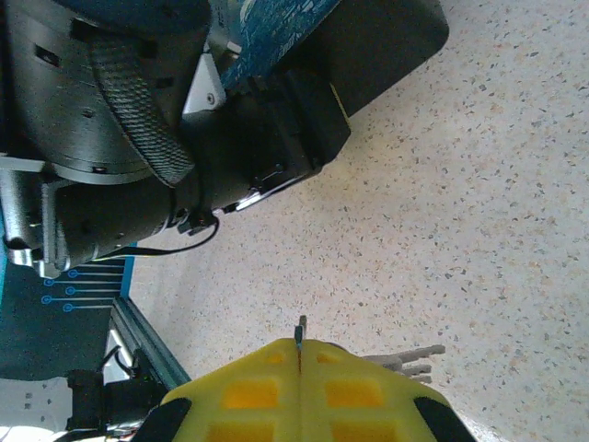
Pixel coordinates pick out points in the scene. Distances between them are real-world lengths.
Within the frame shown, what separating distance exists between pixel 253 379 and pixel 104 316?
0.848 m

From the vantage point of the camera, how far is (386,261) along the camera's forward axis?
0.827ft

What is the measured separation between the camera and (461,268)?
211 mm

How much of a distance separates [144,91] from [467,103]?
0.627ft

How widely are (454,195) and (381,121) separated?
0.084 meters

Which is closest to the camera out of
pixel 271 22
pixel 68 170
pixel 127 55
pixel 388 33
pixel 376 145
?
pixel 127 55

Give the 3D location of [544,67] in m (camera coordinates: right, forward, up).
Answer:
(0.131, 0.188, 0.083)

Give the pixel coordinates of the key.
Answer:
[300,330]

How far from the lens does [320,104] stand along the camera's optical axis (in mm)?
219

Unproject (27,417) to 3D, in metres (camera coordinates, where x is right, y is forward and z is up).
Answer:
(-0.310, 0.412, -0.223)

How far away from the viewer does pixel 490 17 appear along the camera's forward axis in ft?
0.697

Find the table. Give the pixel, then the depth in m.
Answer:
(479,230), 0.205 m

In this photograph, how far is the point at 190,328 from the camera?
48.0 cm

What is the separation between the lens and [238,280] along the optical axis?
400mm

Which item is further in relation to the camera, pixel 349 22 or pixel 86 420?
pixel 86 420

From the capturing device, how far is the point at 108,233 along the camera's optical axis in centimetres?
14.7

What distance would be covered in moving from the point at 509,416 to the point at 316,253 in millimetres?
172

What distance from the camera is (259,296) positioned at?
0.365 m

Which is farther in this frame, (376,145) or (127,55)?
(376,145)
